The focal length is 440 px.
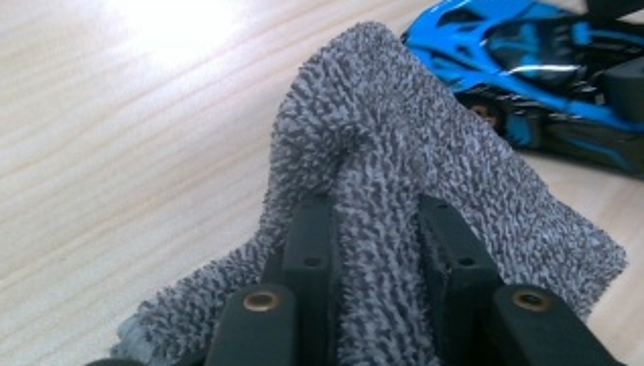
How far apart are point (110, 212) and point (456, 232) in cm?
11.6

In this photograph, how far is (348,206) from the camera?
0.09 m

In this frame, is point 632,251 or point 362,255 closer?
point 362,255

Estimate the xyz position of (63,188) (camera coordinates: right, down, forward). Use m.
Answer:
(-0.088, 0.002, 0.151)

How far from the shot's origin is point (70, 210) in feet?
0.48

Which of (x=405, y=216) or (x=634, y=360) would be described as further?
(x=634, y=360)

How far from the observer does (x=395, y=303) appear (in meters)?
0.08

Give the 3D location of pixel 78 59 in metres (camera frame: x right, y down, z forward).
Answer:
(-0.099, -0.050, 0.182)

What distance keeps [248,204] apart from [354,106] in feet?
0.22

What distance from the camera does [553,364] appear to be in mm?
53

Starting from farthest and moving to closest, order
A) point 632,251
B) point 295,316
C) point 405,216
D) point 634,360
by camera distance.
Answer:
1. point 632,251
2. point 634,360
3. point 405,216
4. point 295,316

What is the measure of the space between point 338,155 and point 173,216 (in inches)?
2.99

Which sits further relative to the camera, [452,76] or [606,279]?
[452,76]

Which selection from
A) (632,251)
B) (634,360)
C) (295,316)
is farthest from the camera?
(632,251)

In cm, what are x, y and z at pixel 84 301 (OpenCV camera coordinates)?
(-7.1, 3.6, 13.2)

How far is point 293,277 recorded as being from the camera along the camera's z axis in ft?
0.23

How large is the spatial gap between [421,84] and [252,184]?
0.07 metres

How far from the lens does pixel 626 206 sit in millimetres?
162

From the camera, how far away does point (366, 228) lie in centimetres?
8.7

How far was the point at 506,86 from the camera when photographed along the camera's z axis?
0.16 metres

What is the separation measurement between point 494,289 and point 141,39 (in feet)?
0.58

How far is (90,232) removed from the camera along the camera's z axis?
14.3 cm

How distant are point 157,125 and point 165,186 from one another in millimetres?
28
